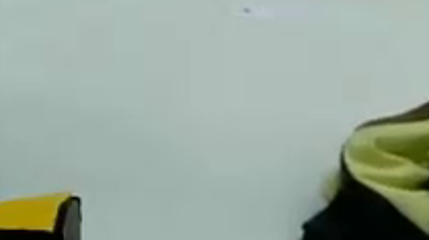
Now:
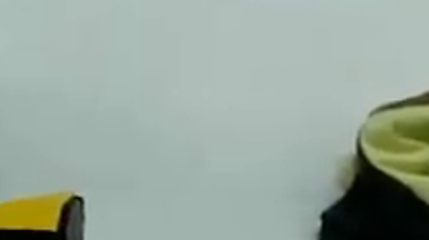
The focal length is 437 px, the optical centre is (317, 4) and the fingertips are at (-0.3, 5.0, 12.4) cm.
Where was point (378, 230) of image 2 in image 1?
out of view
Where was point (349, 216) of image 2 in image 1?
[332, 227]
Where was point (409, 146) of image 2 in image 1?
[391, 161]
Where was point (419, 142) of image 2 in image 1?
[401, 158]
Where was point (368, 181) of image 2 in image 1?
[350, 194]
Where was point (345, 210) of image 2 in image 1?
[328, 221]
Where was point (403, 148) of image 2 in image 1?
[385, 163]
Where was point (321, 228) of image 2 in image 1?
[302, 238]
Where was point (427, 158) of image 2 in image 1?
[409, 174]
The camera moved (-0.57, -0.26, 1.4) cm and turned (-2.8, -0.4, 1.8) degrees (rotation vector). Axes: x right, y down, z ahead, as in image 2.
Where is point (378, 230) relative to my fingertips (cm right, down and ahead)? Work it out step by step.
Match in image 1: out of view, so can't triangulate
Estimated depth ≈ 27.9 cm
Right of the camera ≈ 4.4 cm
Down from the camera ≈ 16.1 cm
From the fingertips = (right, down, depth) - fingertips = (4.4, 16.1, 27.9) - (-0.3, 5.0, 12.4) = (4.7, 11.1, 15.5) cm
Between the fingers? no
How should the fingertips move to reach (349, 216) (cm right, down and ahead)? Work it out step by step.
Match in image 1: (332, 227)
Lens distortion: too large to triangulate
Estimated depth ≈ 28.8 cm
Right of the camera ≈ 2.3 cm
Down from the camera ≈ 15.3 cm
From the fingertips = (right, down, depth) - fingertips = (2.3, 15.3, 28.8) - (-0.3, 5.0, 12.4) = (2.6, 10.3, 16.4) cm
Between the fingers? no
